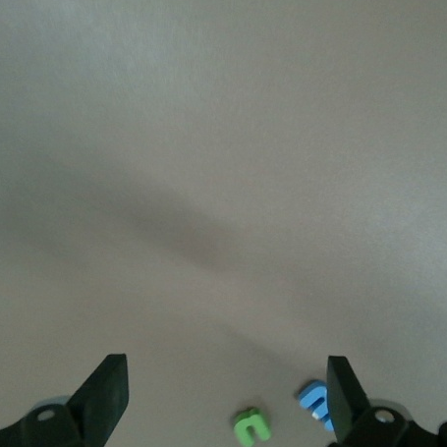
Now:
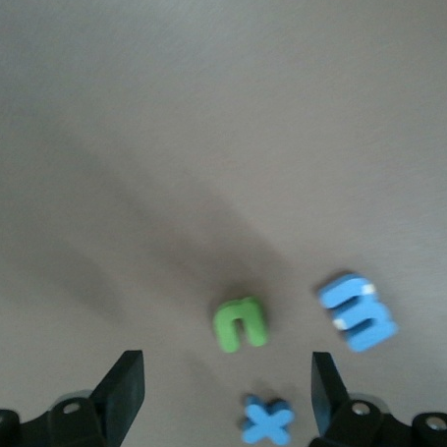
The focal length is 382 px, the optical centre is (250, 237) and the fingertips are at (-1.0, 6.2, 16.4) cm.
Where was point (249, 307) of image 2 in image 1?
[255, 417]
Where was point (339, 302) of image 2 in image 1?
[312, 402]
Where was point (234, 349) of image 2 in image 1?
[250, 445]
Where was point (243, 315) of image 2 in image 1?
[252, 423]
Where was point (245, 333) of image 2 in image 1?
[256, 434]
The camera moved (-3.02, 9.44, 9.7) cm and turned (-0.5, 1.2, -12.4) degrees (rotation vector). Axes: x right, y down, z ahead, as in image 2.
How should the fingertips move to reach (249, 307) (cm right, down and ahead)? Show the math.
Same point in image 1: (255, 417)
Lens distortion: small
Corrected for the turn = (255, 417) rotated by (0.5, -1.2, 12.4) degrees = (209, 409)
Disparity in y = 409 - 307 = 102 px
Pixels from centre = 409 - 237 = 172 px
Depth = (focal length · move down - pixels from centre · move ahead) / disparity = (382 · 9.44 - 172 · 9.7) / 102 = (3606.08 - 1668.4) / 102 = 1937.68 / 102 = 19.0 cm
Right of the camera = (x - centre x) · depth / focal length = (249 - 250) · 19.0 / 382 = 0.0 cm
Down from the camera = (y - centre y) · depth / focal length = (307 - 237) · 19.0 / 382 = 3.5 cm
Offset = (right, down, depth) - fingertips = (0.0, 3.5, 19.0) - (-1.0, 6.2, 16.4) = (1.0, -2.7, 2.6) cm
Would the fingertips close on that exact spot? no
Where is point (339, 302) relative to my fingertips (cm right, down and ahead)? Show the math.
Same point in image 1: (312, 402)
Lens distortion: small
Corrected for the turn = (312, 402) rotated by (0.5, -1.2, 12.4) degrees = (267, 406)
Disparity in y = 406 - 302 = 104 px
Pixels from centre = 406 - 237 = 169 px
Depth = (focal length · move down - pixels from centre · move ahead) / disparity = (382 · 9.44 - 169 · 9.7) / 104 = (3606.08 - 1639.3) / 104 = 1966.78 / 104 = 18.9 cm
Right of the camera = (x - centre x) · depth / focal length = (339 - 250) · 18.9 / 382 = 4.4 cm
Down from the camera = (y - centre y) · depth / focal length = (302 - 237) · 18.9 / 382 = 3.2 cm
Offset = (right, down, depth) - fingertips = (4.4, 3.2, 18.9) - (-1.0, 6.2, 16.4) = (5.4, -3.0, 2.5) cm
Would the fingertips close on that exact spot? no
